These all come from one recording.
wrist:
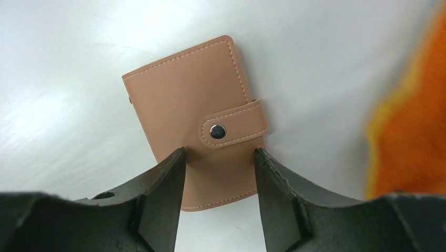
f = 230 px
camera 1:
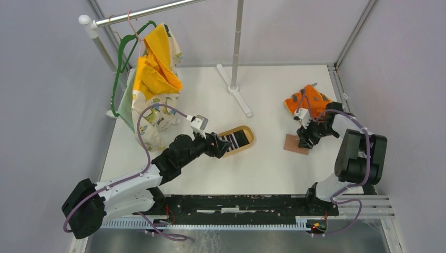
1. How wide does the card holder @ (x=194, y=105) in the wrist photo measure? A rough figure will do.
About 8 cm
